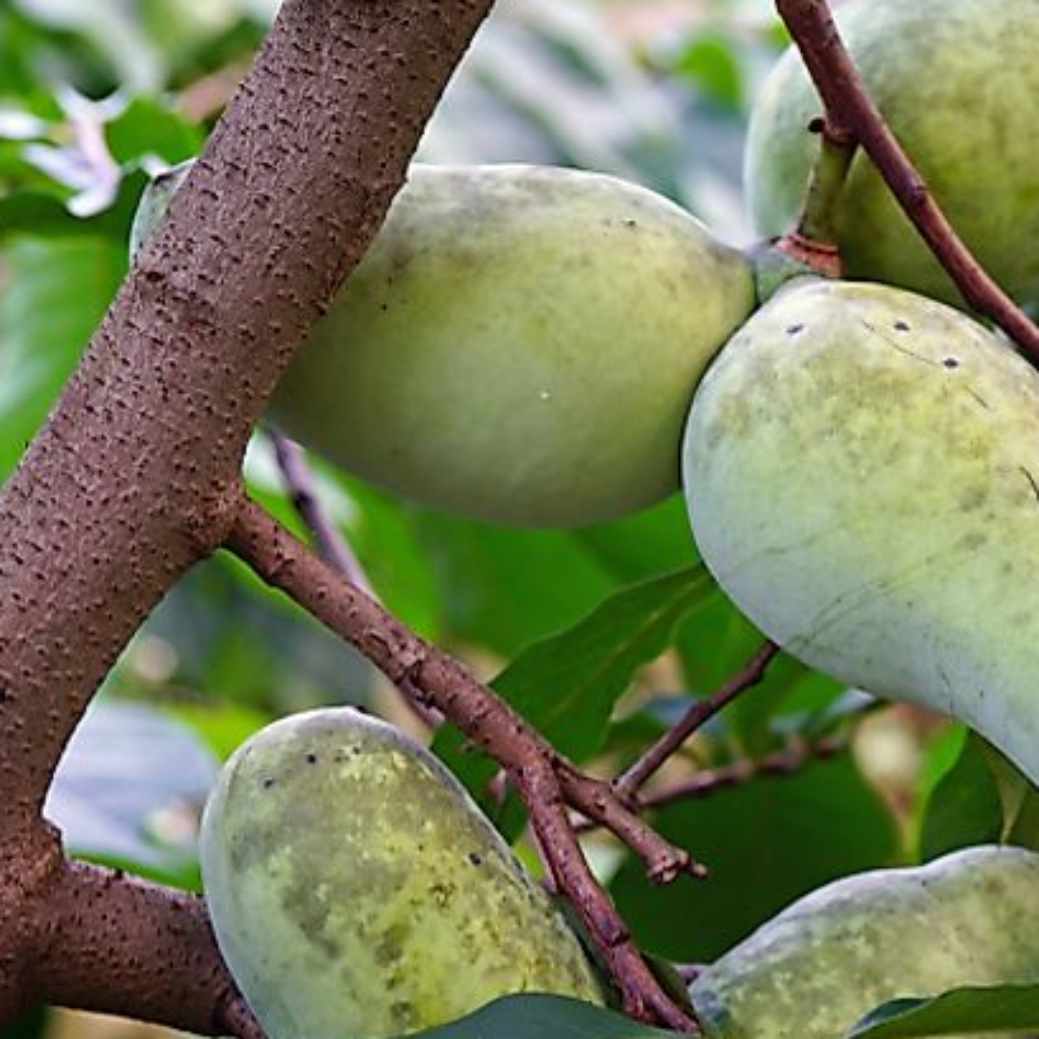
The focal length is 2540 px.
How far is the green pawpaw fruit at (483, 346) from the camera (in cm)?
51.6
